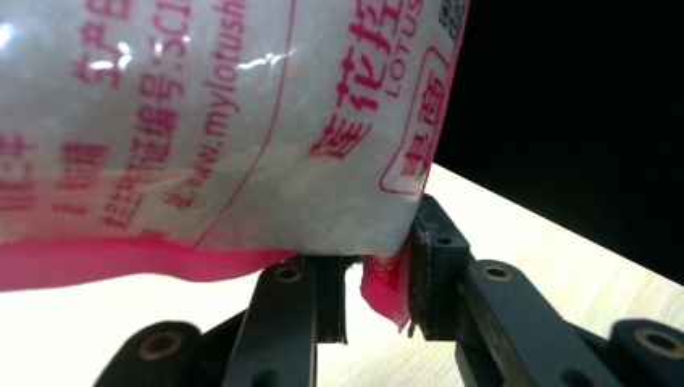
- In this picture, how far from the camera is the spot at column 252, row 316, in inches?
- roughly 2.4 in
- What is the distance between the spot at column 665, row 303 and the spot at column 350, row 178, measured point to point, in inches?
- roughly 11.3 in
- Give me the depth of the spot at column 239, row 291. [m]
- roughly 0.179 m
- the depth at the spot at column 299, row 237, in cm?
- roughly 7.3 cm
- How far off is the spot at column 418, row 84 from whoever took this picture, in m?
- roughly 0.062 m
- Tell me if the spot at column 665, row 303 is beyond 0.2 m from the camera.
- yes
